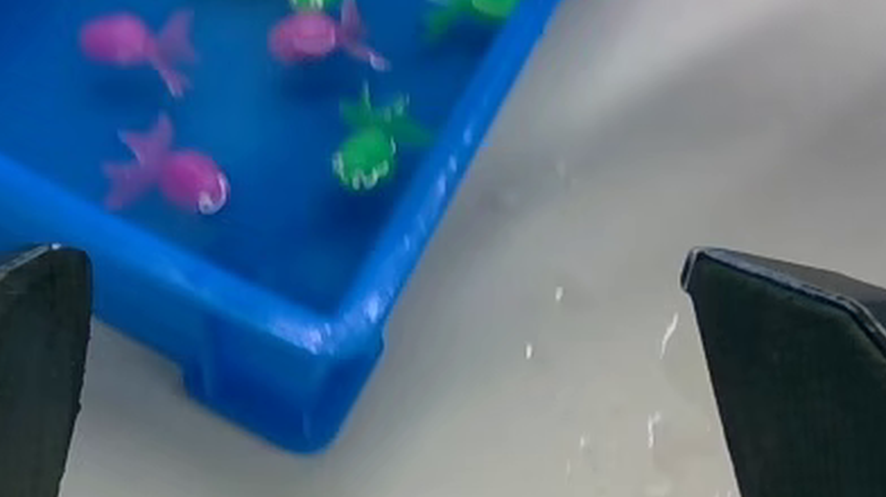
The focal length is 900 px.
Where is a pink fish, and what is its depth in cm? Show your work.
Pixel: (116, 39)
Edge pixels: (94, 58), (196, 52)
Size in the image = √((196 - 94)² + (58 - 52)²) = 102 px
Actual size ≈ 3.3 cm
Depth = focal length × actual size / size in the image = 900 × 3.3 / 102 = 29.1 cm
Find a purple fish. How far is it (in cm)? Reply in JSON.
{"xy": [190, 181], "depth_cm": 27.1}
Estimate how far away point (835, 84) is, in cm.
33.8
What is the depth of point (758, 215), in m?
0.303
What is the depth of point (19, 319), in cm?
7.5
